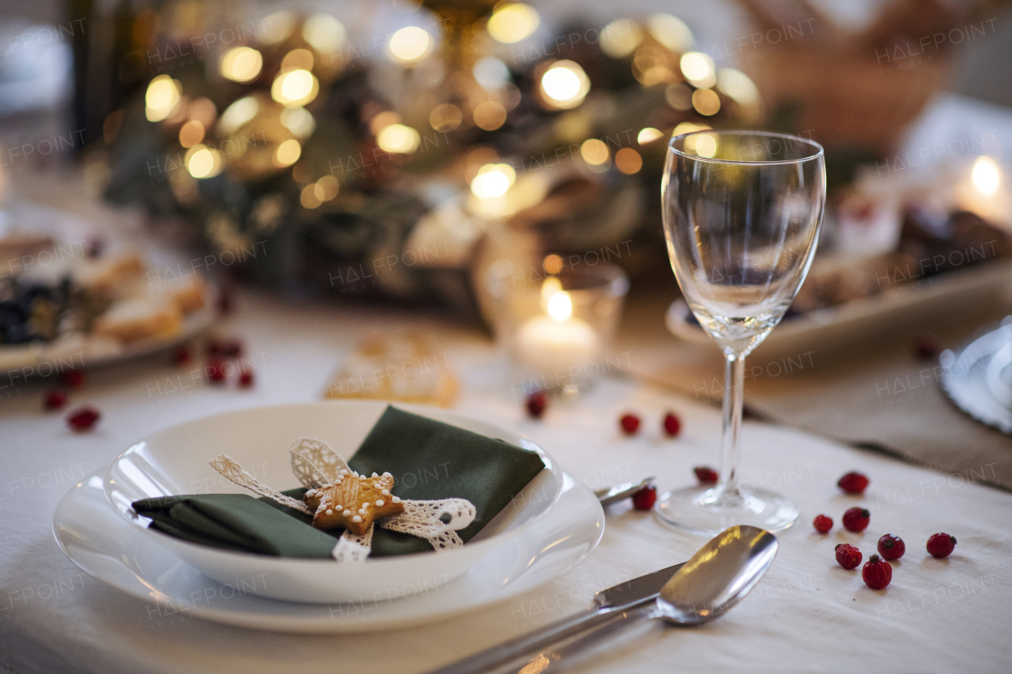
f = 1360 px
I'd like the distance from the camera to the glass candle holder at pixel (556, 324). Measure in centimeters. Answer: 88.6 cm
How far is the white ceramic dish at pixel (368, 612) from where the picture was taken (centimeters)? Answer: 55.6 cm
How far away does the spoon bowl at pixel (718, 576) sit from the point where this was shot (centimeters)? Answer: 60.1 cm
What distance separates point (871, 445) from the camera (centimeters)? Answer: 78.0 cm
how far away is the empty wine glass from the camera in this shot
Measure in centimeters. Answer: 63.2 cm
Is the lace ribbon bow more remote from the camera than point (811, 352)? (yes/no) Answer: no
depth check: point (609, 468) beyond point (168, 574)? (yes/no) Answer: yes
